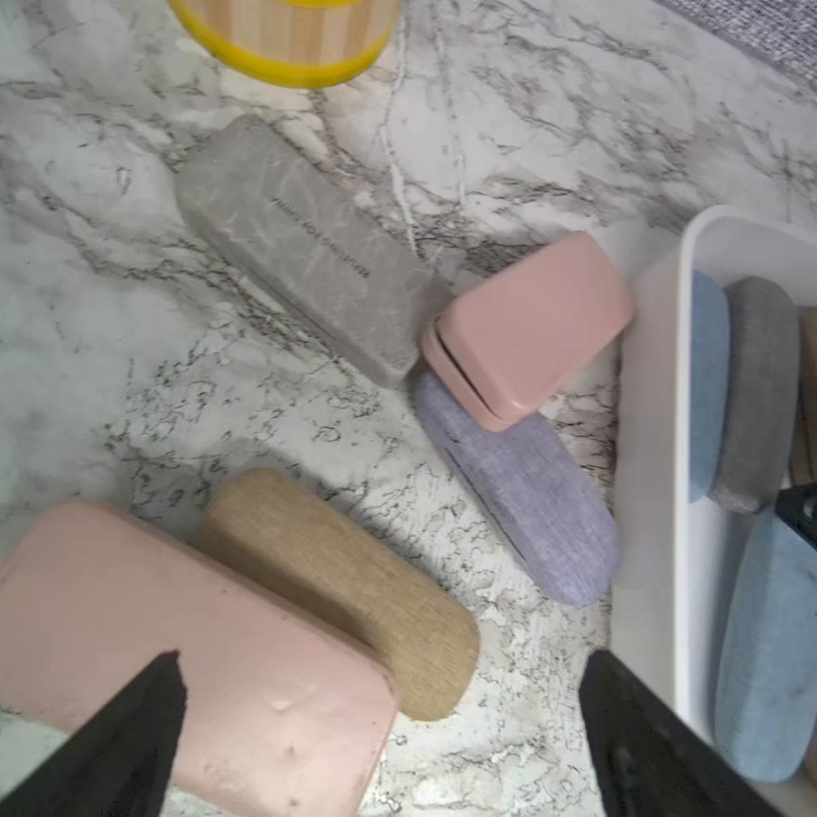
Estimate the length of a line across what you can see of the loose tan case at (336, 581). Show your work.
Physical size ≈ 15.6 cm
Edge pixels: (220, 489), (468, 686)
Apparent size = √((468 − 220)² + (686 − 489)²) = 317 px
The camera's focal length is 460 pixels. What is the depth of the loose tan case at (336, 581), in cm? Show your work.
Distance from the camera = focal length × physical size / apparent size = 460 × 15.6 / 317 = 22.6 cm
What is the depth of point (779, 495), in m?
0.29
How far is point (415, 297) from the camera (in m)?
0.26
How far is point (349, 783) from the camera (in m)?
0.18
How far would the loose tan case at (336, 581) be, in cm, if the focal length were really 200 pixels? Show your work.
Distance from the camera = focal length × physical size / apparent size = 200 × 15.6 / 317 = 9.8 cm
